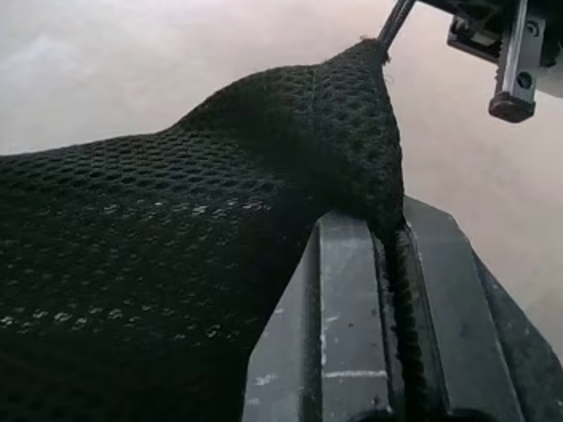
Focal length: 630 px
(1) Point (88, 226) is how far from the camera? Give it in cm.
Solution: approximately 10.6 centimeters
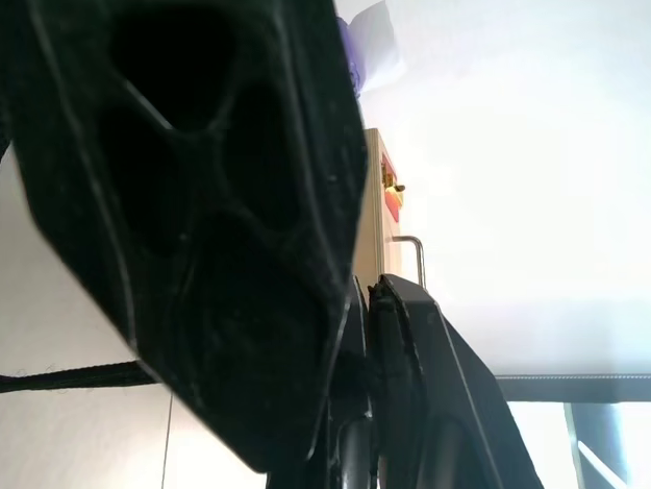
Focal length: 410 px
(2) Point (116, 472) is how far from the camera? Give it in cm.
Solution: approximately 22.9 centimeters
